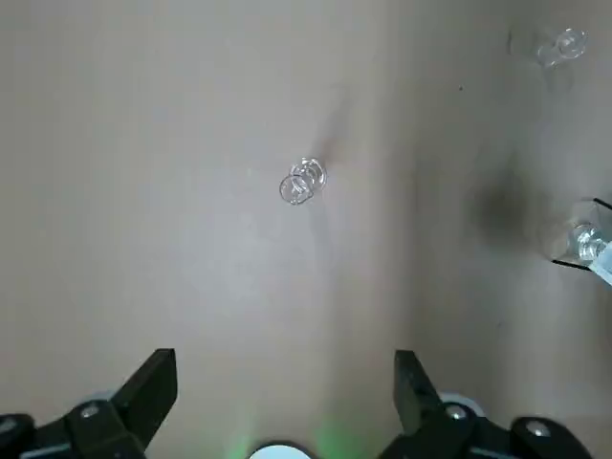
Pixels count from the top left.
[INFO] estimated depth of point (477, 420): 0.093 metres
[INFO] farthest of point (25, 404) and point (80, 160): Point (25, 404)
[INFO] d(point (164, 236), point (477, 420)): 0.611 metres
